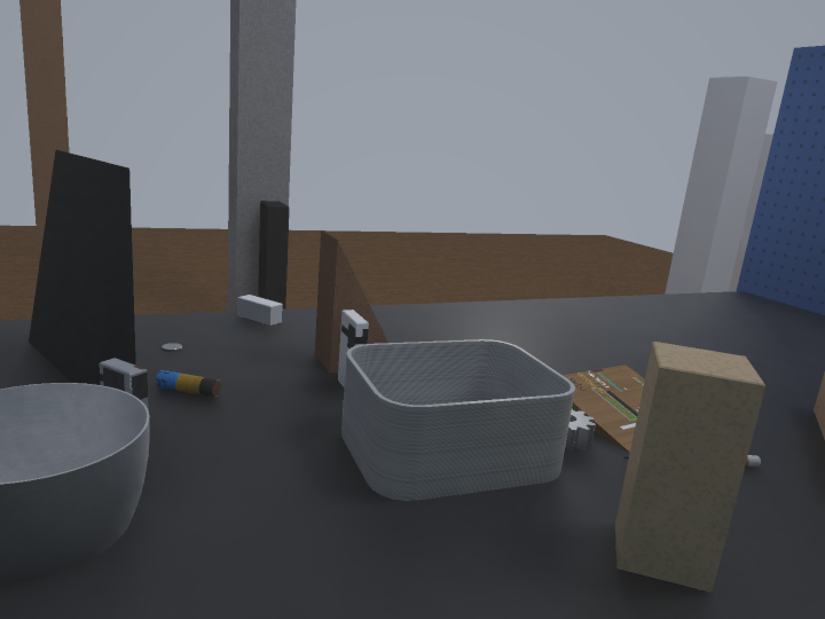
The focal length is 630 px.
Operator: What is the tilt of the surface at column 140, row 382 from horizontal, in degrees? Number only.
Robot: 90
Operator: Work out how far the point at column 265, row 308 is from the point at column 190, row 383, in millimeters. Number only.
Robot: 197
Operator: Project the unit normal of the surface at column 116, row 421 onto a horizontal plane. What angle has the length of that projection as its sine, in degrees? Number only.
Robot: 85
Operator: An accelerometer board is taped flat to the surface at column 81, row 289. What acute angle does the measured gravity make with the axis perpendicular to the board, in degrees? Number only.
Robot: 79
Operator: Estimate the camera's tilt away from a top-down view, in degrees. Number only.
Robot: 74
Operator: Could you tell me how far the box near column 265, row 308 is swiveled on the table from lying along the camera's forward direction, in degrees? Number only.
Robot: 60
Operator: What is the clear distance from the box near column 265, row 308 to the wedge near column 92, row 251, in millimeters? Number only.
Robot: 172
